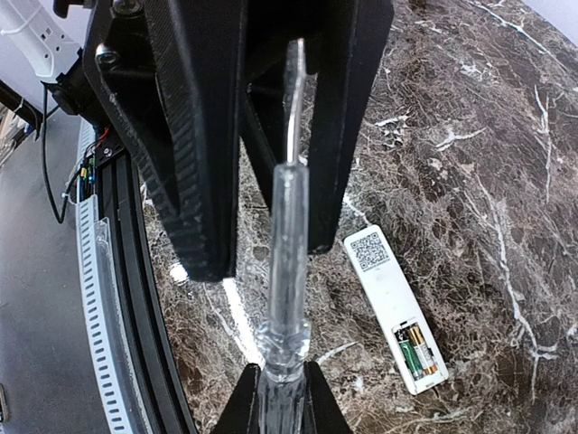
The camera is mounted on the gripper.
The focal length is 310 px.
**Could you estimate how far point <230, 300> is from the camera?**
29.7 centimeters

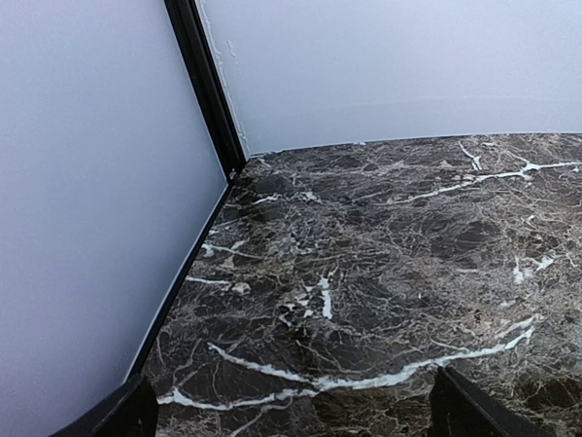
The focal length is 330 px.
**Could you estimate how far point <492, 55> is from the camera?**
33.8 centimeters

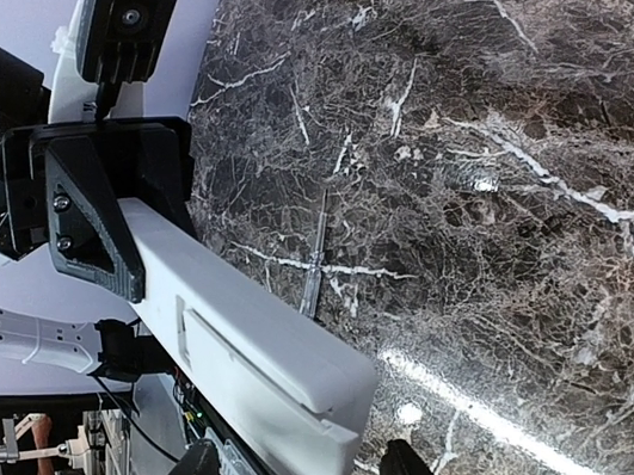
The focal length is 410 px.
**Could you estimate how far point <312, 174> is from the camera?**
40.4 centimeters

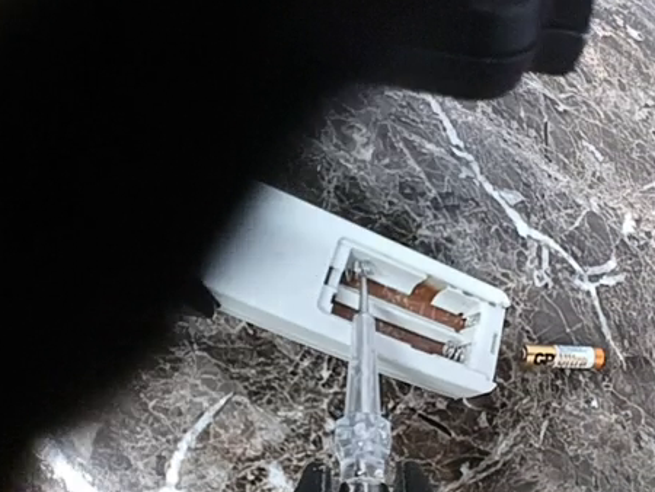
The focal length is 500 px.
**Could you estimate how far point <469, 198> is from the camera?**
23.0 centimeters

